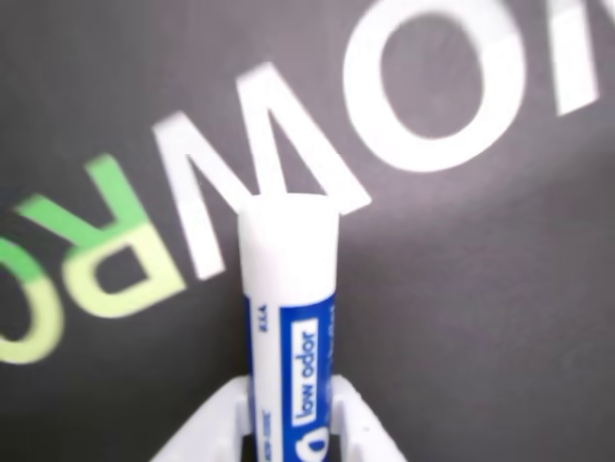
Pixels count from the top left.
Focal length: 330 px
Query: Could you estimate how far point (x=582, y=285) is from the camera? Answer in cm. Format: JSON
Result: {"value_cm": 8.2}
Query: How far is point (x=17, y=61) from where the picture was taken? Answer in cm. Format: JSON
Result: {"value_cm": 8.4}
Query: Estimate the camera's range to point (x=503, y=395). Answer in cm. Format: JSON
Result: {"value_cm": 9.1}
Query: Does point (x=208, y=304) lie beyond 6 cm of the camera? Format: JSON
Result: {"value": true}
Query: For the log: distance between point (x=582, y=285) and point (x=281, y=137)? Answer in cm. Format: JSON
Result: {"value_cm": 8.3}
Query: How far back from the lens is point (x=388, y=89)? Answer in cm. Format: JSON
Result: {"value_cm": 7.7}
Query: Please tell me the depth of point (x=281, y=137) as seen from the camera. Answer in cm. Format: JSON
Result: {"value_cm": 8.2}
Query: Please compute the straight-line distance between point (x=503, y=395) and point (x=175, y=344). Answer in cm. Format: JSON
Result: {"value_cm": 9.3}
